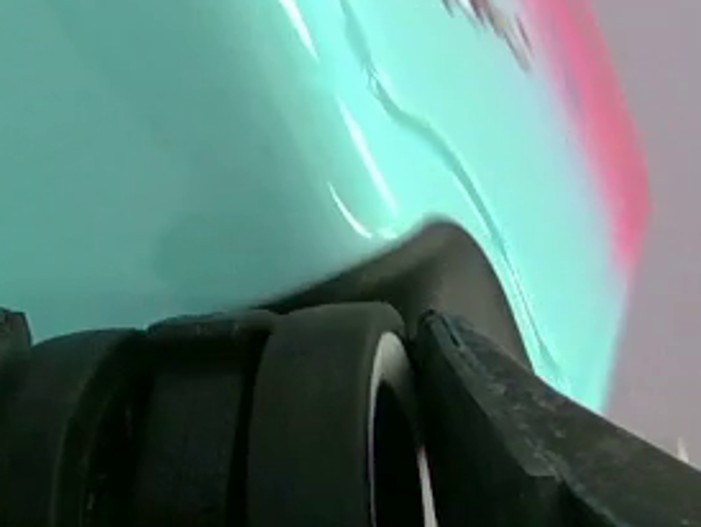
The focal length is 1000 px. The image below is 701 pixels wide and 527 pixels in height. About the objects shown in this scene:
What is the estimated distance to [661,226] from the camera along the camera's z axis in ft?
2.75

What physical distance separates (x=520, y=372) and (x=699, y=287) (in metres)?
0.74

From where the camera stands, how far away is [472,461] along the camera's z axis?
0.394 ft

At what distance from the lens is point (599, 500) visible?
8.2 cm

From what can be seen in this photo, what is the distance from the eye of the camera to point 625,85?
868 millimetres

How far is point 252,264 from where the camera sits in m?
0.17

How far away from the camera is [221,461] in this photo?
120 mm

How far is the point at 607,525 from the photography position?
7.6 centimetres

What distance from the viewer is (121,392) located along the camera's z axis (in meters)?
0.13

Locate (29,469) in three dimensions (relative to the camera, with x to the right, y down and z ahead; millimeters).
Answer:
(-38, 24, 115)

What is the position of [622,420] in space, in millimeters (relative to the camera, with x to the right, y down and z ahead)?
(217, 126, 829)

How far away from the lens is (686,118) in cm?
84.2

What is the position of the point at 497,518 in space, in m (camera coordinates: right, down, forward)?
(0.015, 0.027, 0.109)
